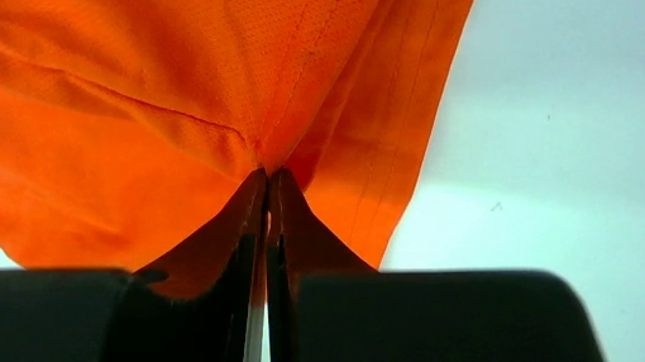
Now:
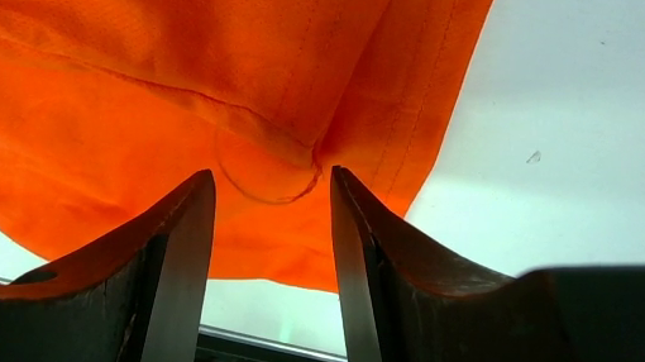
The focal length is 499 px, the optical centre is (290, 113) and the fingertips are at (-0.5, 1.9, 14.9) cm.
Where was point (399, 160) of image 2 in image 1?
[379, 194]
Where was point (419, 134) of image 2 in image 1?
[396, 171]
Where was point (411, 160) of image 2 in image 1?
[390, 194]
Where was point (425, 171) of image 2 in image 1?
[403, 204]
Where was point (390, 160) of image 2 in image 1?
[371, 193]
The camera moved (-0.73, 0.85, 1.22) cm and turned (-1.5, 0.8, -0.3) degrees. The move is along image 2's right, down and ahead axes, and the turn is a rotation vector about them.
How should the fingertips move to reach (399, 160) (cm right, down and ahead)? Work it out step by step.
Match in image 1: (379, 194)
Lens distortion: small
Without the rotation = (379, 194) rotated by (1.5, -0.8, 0.3) degrees = (371, 181)
Shift in x = 371 - 399 = -28 px
Pixels from centre = 371 - 290 = 81 px
Depth = (focal length * move right - pixels from centre * move ahead) / shift = (499 * (-0.73) - 81 * 1.22) / (-28) = (-364.27 - 98.82) / (-28) = -463.09 / (-28) = 16.5 cm
Right of the camera = (x - centre x) * depth / focal length = (399 - 290) * 16.5 / 499 = 3.6 cm
Down from the camera = (y - centre y) * depth / focal length = (160 - 113) * 16.5 / 499 = 1.6 cm
From the fingertips = (right, down, depth) - fingertips = (3.6, 1.6, 16.5) - (-0.5, 1.9, 14.9) = (4.1, -0.3, 1.6) cm
Between the fingers? maybe
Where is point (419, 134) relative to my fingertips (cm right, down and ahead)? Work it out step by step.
Match in image 1: (396, 171)
Lens distortion: small
Without the rotation = (396, 171) rotated by (1.5, -0.8, 0.3) degrees = (388, 158)
Shift in x = 388 - 419 = -31 px
Pixels from centre = 388 - 290 = 98 px
Depth = (focal length * move right - pixels from centre * move ahead) / shift = (499 * (-0.73) - 98 * 1.22) / (-31) = (-364.27 - 119.56) / (-31) = -483.83 / (-31) = 15.6 cm
Right of the camera = (x - centre x) * depth / focal length = (419 - 290) * 15.6 / 499 = 4.0 cm
Down from the camera = (y - centre y) * depth / focal length = (134 - 113) * 15.6 / 499 = 0.7 cm
From the fingertips = (right, down, depth) - fingertips = (4.0, 0.7, 15.6) - (-0.5, 1.9, 14.9) = (4.5, -1.2, 0.7) cm
Between the fingers? maybe
